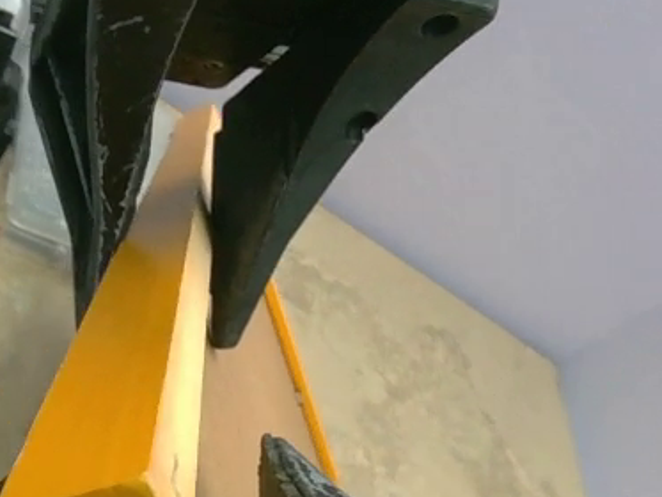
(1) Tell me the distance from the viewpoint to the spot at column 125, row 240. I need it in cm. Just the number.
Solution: 18.4
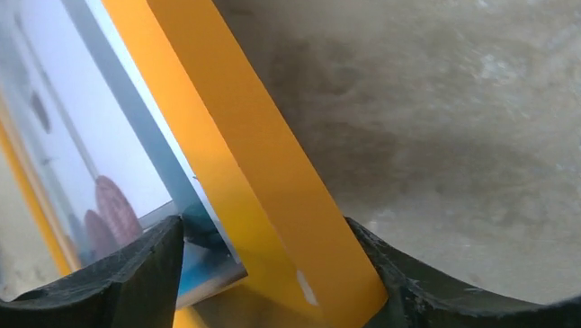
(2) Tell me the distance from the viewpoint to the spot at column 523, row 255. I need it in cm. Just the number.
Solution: 15.8
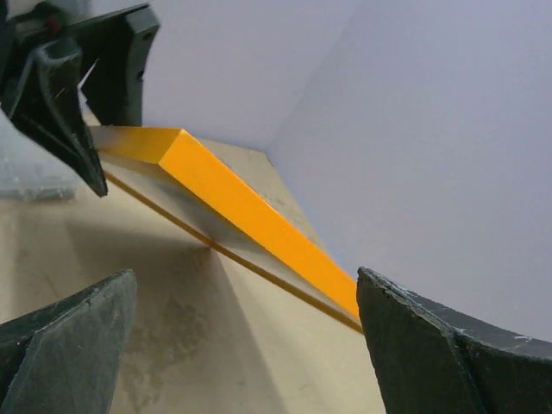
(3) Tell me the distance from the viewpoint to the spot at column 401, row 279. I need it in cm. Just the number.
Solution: 77.0
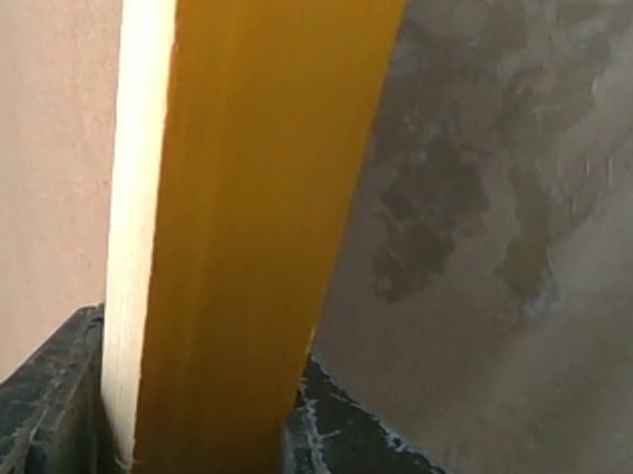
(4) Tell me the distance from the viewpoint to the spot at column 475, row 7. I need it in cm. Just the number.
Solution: 29.9
